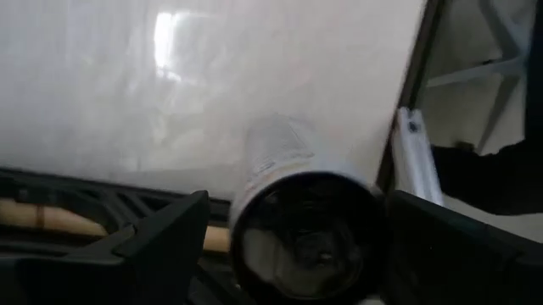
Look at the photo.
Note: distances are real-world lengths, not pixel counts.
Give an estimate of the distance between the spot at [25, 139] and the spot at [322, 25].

31.8 cm.

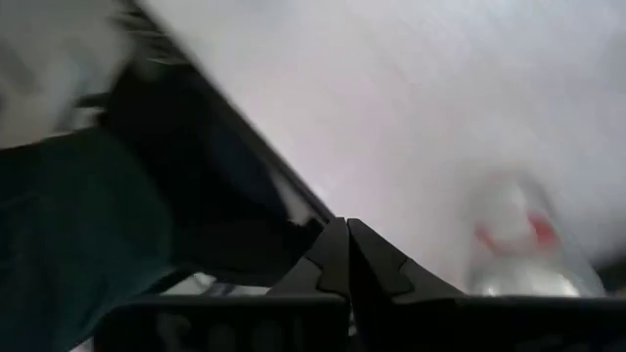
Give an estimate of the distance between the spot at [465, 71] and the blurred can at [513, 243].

12.0 cm.

